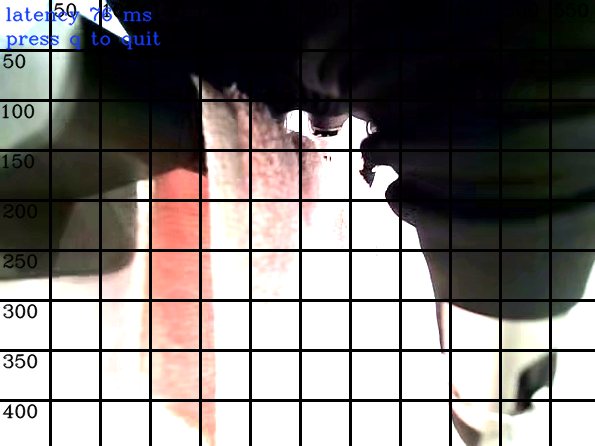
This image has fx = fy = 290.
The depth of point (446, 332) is eleven centimetres.
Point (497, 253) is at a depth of seven centimetres.
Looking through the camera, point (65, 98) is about seven centimetres away.
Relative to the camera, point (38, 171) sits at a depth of eight centimetres.
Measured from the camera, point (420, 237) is nine centimetres away.
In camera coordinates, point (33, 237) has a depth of ten centimetres.
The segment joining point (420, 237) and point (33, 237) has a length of thirteen centimetres.
